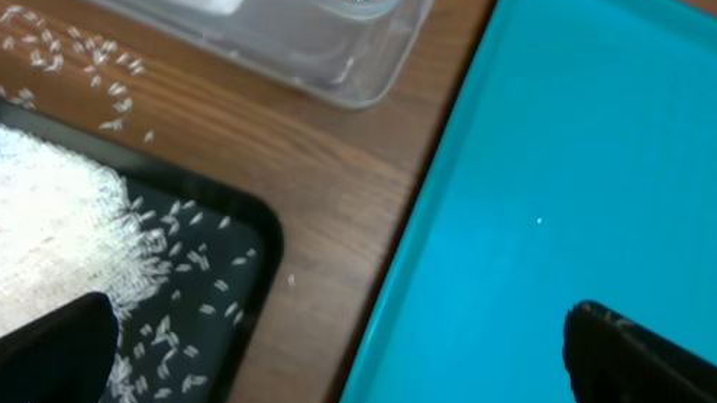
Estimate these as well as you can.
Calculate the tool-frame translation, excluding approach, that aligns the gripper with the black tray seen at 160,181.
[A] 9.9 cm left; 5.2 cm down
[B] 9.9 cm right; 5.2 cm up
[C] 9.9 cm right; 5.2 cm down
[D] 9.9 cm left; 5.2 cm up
A
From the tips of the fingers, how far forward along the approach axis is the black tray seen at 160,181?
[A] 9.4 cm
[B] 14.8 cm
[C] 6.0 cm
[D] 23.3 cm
B
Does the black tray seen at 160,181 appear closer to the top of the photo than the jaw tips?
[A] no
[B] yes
B
